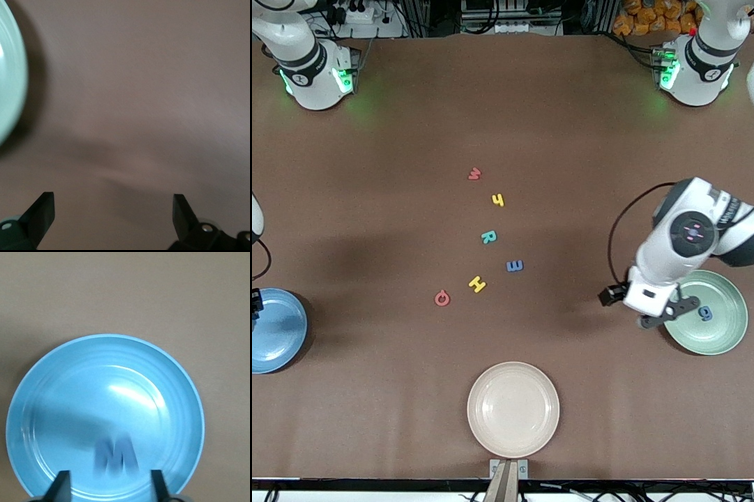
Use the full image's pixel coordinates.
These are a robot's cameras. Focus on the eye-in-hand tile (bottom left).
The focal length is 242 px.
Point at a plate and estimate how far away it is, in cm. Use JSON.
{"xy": [63, 405], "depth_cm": 24.7}
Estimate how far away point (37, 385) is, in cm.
23.2
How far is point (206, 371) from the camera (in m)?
0.270
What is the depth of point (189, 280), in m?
0.256
